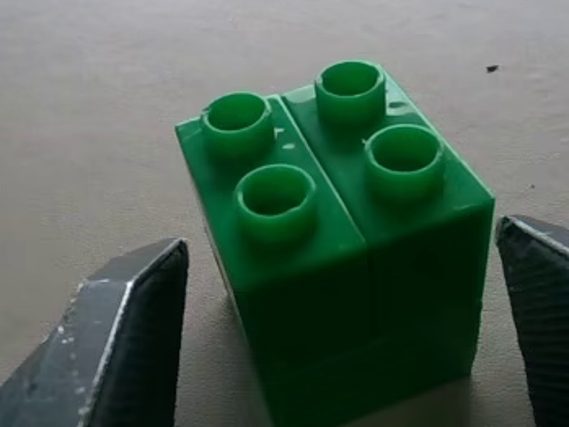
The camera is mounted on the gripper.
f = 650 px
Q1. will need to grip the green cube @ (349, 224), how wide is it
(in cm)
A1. 3.5 centimeters

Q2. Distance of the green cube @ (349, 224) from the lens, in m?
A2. 0.084 meters

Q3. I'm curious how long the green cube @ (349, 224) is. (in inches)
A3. 2.1 inches

